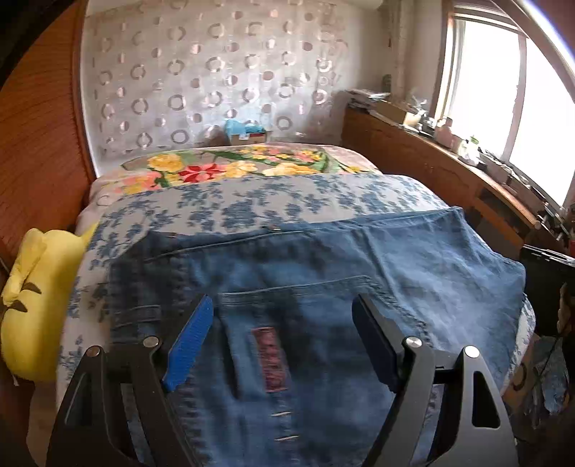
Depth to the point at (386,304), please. 180 millimetres.
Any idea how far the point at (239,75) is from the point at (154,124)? 837 millimetres.
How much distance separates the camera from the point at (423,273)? 224 millimetres.
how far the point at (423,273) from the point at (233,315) 213 millimetres.
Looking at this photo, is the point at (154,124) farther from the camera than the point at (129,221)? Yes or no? Yes.
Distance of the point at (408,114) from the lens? 1356 millimetres.
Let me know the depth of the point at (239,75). 1465 millimetres.
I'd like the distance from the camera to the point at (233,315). 160 millimetres.
